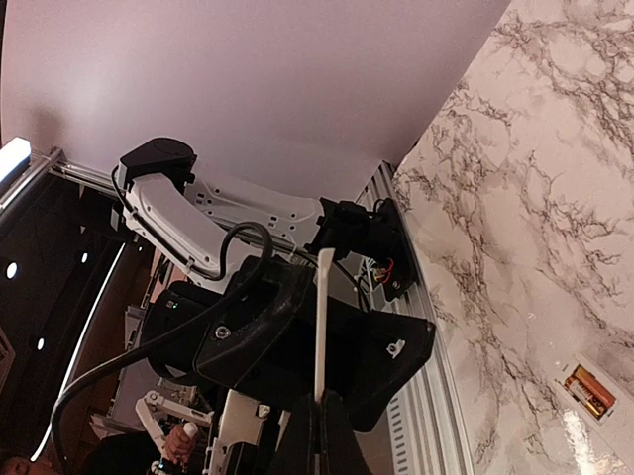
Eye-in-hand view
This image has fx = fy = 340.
Give the depth of the spot at pixel (71, 72) relative to the camera. Report lengths in mm. 528 millimeters
So how far away from us is the spot at pixel (401, 168) in this picture? Report lengths in mm. 616 millimeters
Under 6600 millimeters from the camera, the spot at pixel (132, 260)? Reply YES or NO. YES
how far is it the spot at pixel (477, 159) to the spot at pixel (71, 72)
Report lengths in mm. 760 millimeters
